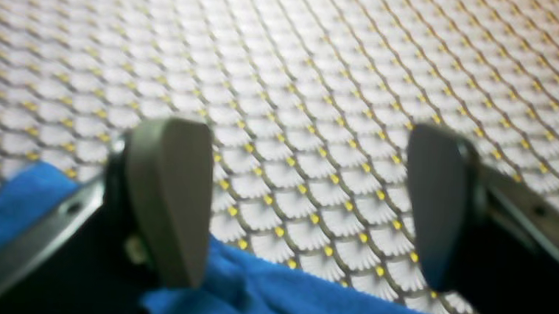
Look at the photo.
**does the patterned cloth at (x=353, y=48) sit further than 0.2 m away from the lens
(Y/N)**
Y.

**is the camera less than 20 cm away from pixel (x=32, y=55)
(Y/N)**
N.

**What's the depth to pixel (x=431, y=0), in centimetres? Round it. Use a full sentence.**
Pixel (x=431, y=0) sits 45 cm from the camera.

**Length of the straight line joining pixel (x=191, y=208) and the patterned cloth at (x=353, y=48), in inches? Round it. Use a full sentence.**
The distance separating pixel (x=191, y=208) and the patterned cloth at (x=353, y=48) is roughly 14 in.

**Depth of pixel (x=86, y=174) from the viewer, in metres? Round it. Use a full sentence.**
From the lens, pixel (x=86, y=174) is about 0.32 m away.

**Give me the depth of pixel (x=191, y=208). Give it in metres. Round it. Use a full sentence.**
Pixel (x=191, y=208) lies at roughly 0.09 m from the camera.

